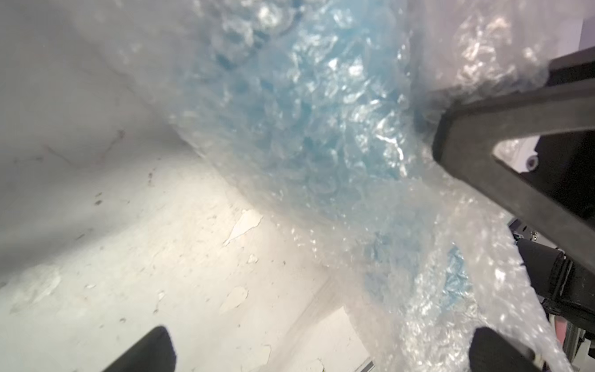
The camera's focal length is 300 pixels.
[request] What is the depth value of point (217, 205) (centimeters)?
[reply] 15.6
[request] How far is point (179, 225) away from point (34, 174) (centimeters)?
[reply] 5.4
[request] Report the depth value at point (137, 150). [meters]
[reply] 0.131
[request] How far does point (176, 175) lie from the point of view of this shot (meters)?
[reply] 0.142
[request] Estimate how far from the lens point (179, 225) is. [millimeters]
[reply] 148
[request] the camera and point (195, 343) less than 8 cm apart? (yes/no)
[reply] no
